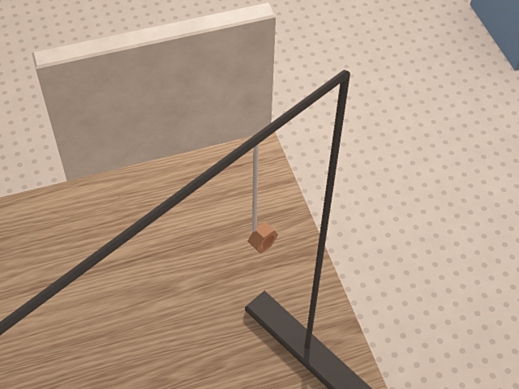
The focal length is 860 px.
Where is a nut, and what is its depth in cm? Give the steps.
Position in the image: (263, 237)
Edges: (253, 247), (272, 228)
Apparent span = sqrt((272 - 253)^2 + (247 - 228)^2) = 27 px
Actual span: about 1.9 cm
Depth = focal length * actual span / apparent span = 860 * 1.9 / 27 = 60.5 cm
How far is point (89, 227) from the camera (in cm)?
99.9
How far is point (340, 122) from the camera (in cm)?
60.4
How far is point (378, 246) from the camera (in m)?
1.99
